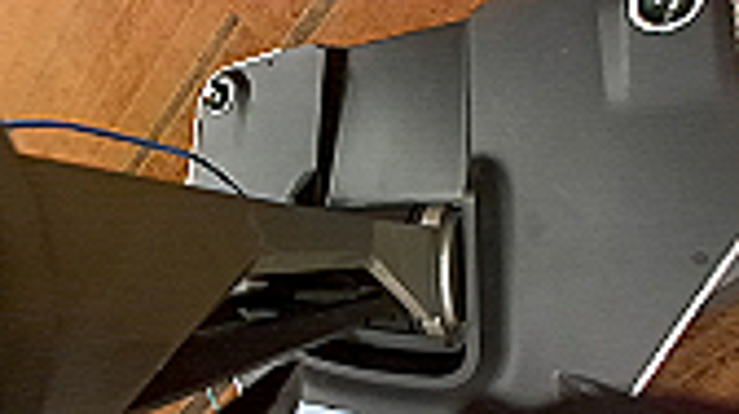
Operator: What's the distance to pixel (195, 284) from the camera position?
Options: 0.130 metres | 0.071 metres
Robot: 0.130 metres
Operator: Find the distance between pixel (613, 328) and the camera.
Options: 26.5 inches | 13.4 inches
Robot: 13.4 inches
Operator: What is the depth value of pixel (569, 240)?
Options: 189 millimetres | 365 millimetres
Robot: 365 millimetres
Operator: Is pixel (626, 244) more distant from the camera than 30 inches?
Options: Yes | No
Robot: No
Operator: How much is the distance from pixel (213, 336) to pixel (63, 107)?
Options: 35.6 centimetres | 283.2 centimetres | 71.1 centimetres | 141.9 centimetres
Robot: 141.9 centimetres
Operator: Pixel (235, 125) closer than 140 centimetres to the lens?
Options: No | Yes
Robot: Yes
